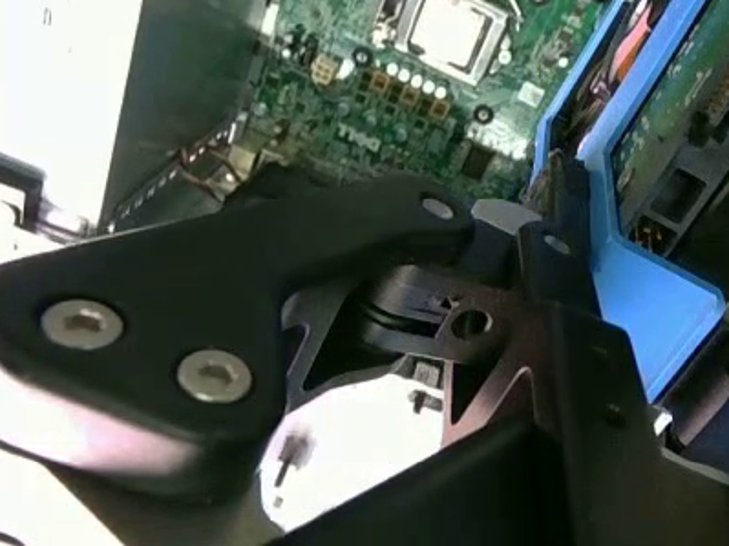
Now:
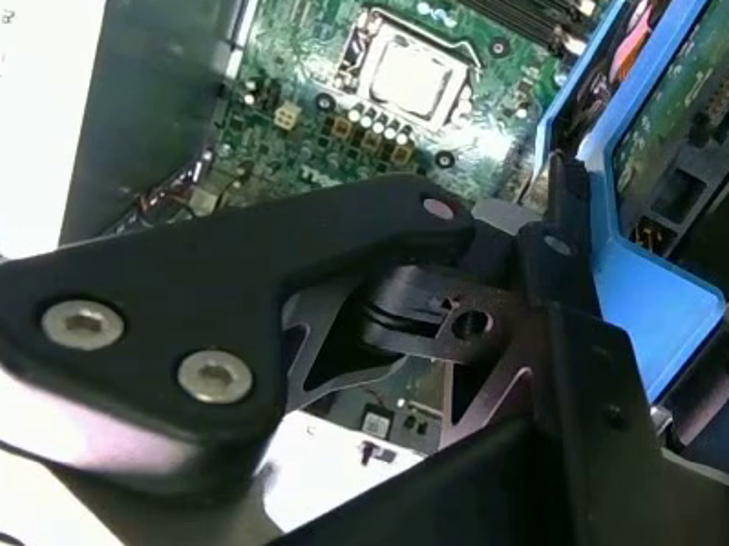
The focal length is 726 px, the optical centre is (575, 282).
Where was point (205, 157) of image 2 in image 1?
[240, 118]
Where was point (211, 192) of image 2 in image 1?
[248, 150]
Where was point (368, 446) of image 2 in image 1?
[419, 395]
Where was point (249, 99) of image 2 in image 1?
[286, 53]
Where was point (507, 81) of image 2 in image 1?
[547, 30]
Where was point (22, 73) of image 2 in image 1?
[71, 6]
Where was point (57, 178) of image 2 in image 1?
[105, 118]
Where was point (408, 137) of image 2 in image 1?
[447, 91]
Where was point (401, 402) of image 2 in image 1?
hidden
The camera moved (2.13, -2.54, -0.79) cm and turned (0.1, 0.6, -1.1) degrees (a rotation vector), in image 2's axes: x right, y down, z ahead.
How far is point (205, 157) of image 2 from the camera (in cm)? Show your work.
Same point in image 1: (240, 118)
Lens distortion: small
Corrected for the turn = (240, 118) rotated by (-0.1, -0.6, 1.1) degrees = (234, 112)
Shift in y = 112 - 157 = -45 px
Pixels from centre = 112 - 282 = -170 px
Depth = (focal length * move down - pixels from centre * move ahead) / shift = (726 * (-2.54) - (-170) * (-0.79)) / (-45) = (-1844.04 - 134.3) / (-45) = -1978.34 / (-45) = 44.0 cm
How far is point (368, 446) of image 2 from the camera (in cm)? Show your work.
Same point in image 1: (419, 395)
Lens distortion: small
Corrected for the turn = (419, 395) rotated by (-0.1, -0.6, 1.1) degrees = (409, 393)
Shift in y = 393 - 446 = -53 px
Pixels from centre = 393 - 282 = 111 px
Depth = (focal length * move down - pixels from centre * move ahead) / shift = (726 * (-2.54) - 111 * (-0.79)) / (-53) = (-1844.04 - (-87.69)) / (-53) = -1756.35 / (-53) = 33.1 cm
